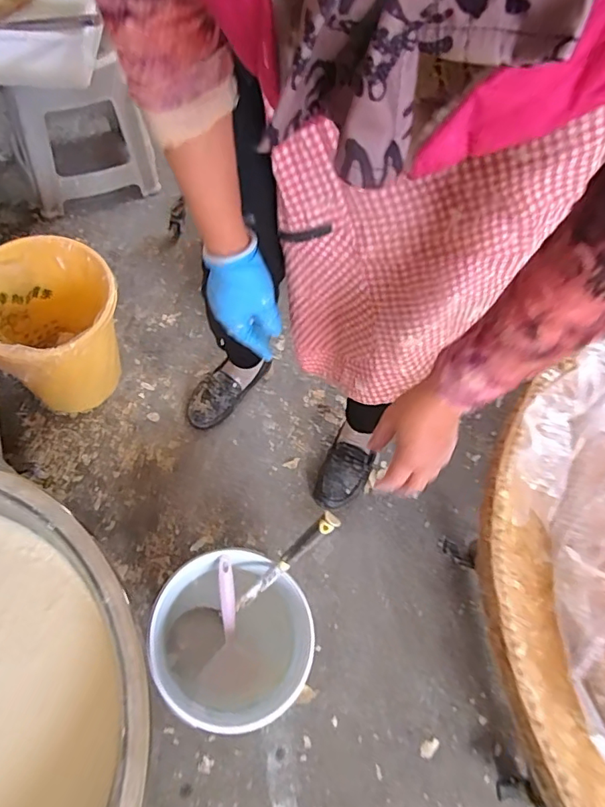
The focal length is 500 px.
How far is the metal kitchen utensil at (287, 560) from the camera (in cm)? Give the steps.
Edge pixels: (238, 611), (334, 514)
Real size ≈ 19.8 cm
Size in the image = √((334 - 238)² + (611 - 514)²) = 136 px
Depth = focal length · real size / size in the image = 500 · 19.8 / 136 = 72.8 cm
